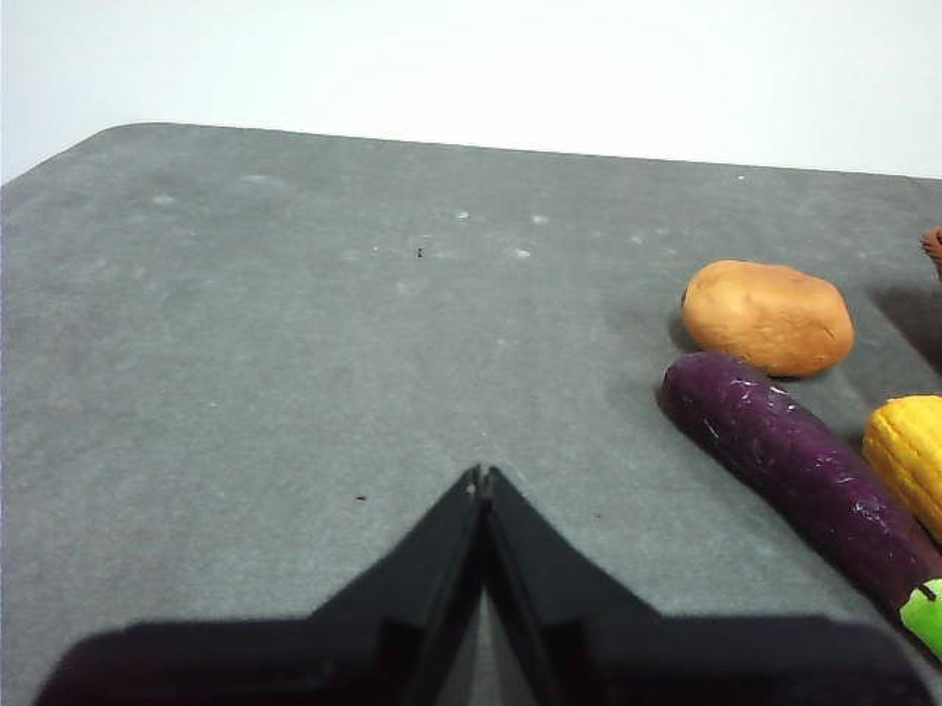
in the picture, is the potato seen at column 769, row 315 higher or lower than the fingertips The potato seen at column 769, row 315 is higher in the picture.
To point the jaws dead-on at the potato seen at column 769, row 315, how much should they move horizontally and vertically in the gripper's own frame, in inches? Move the gripper 6.0 in right and 1.3 in down.
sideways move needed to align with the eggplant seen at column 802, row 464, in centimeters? I'd say 13.1 cm right.
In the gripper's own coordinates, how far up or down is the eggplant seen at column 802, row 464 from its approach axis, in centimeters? Go 6.7 cm down.
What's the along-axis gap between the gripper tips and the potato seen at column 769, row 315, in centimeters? It's 22.4 cm.
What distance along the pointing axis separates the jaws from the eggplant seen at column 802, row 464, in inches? 5.0 in ahead.
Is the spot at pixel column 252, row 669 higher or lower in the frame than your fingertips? The spot at pixel column 252, row 669 is lower in the frame.
